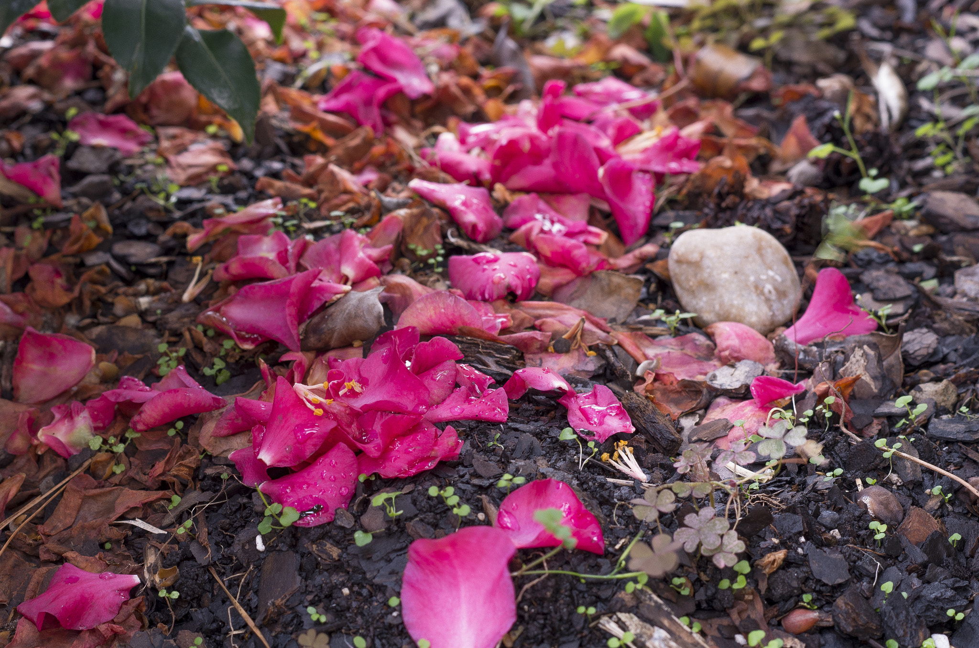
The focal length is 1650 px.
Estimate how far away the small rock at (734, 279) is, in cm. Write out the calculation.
Edge pixels: (671, 279), (799, 279)
Actual size ≈ 5.8 cm
Apparent size = 799 - 671 = 128 px
Distance = focal length × actual size / apparent size = 1650 × 5.8 / 128 = 74.8 cm
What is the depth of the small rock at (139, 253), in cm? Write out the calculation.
Edge pixels: (111, 251), (162, 251)
Actual size ≈ 2.4 cm
Apparent size = 162 - 111 = 51 px
Distance = focal length × actual size / apparent size = 1650 × 2.4 / 51 = 77.6 cm
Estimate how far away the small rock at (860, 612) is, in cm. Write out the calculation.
Edge pixels: (844, 591), (879, 637)
Actual size ≈ 2.1 cm
Apparent size = √((879 - 844)² + (637 - 591)²) = 58 px
Distance = focal length × actual size / apparent size = 1650 × 2.1 / 58 = 59.7 cm
